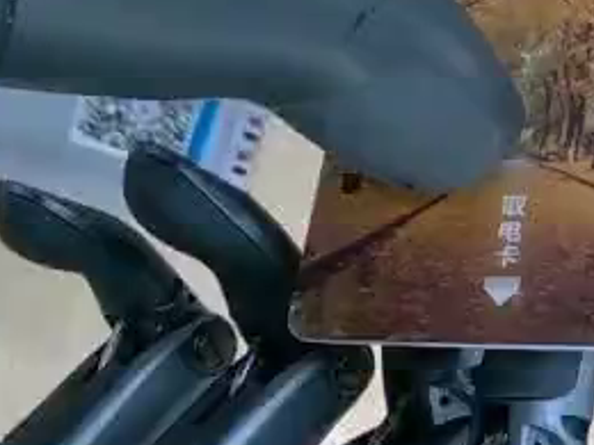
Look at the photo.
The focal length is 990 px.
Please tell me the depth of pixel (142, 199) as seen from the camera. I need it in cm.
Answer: I'd estimate 15 cm.
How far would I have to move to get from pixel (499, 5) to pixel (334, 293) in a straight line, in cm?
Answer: Looks like 5 cm.
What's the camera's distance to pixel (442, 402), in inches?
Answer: Roughly 5 in from the viewpoint.
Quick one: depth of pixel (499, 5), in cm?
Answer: Its depth is about 13 cm.
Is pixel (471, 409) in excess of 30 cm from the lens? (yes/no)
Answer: no
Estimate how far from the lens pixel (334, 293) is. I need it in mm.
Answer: Somewhere near 129 mm.
